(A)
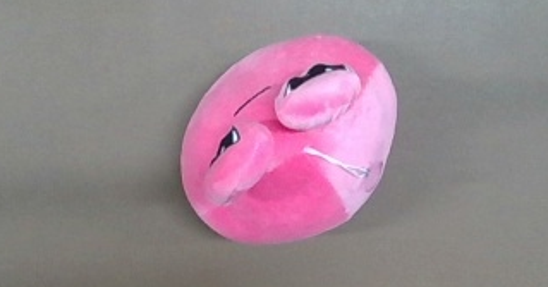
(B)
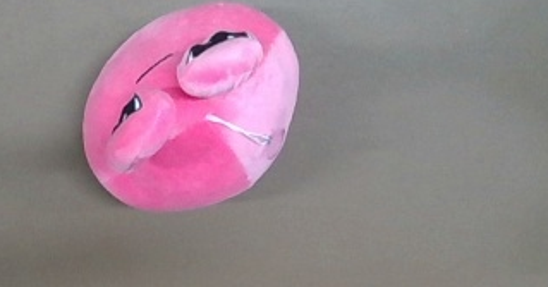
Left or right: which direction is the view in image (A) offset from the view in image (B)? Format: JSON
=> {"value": "left"}
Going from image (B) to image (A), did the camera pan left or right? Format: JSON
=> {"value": "left"}
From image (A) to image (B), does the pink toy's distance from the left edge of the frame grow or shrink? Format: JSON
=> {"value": "shrink"}
